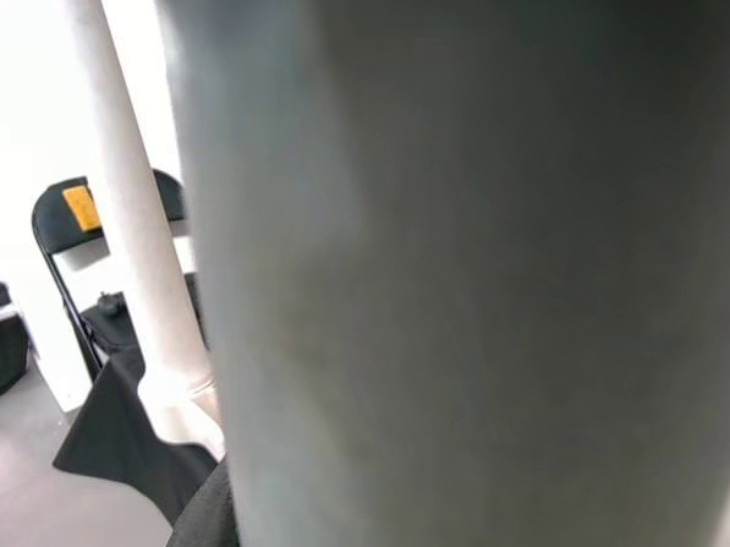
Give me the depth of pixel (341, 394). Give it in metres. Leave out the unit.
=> 0.086
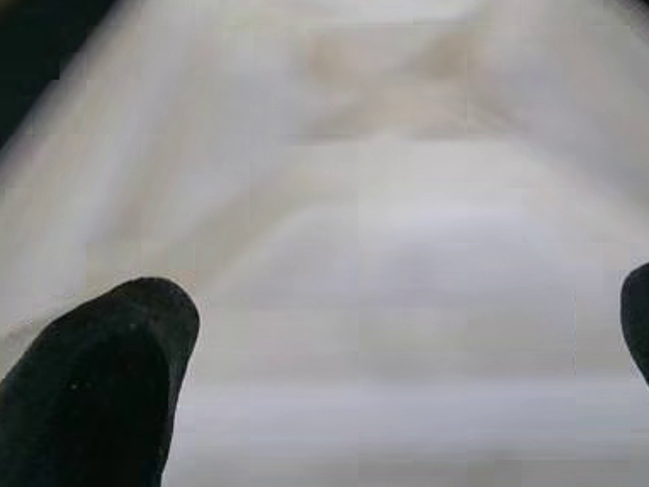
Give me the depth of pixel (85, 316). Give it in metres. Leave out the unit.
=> 0.081
